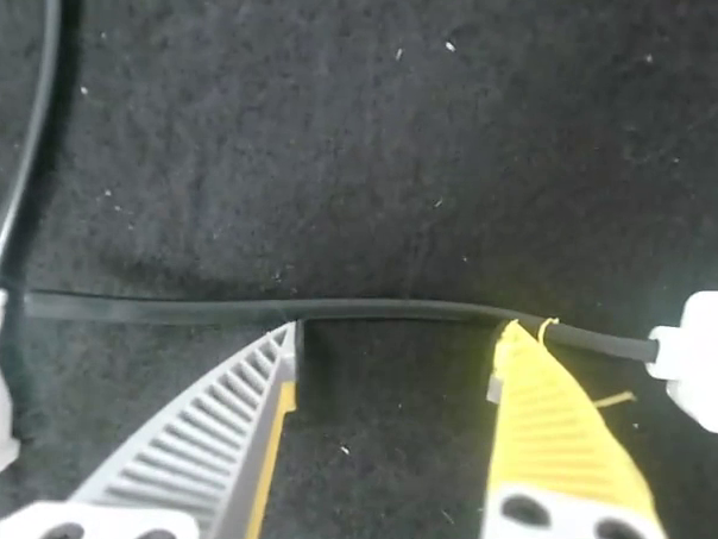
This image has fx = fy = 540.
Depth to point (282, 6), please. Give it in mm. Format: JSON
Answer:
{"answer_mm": 106}
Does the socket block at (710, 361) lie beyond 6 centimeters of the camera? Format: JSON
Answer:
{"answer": true}
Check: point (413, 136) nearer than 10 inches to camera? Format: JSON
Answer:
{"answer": true}
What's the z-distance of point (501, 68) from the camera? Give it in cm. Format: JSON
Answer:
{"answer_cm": 11.2}
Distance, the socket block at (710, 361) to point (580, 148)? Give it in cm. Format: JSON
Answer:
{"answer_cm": 5.1}
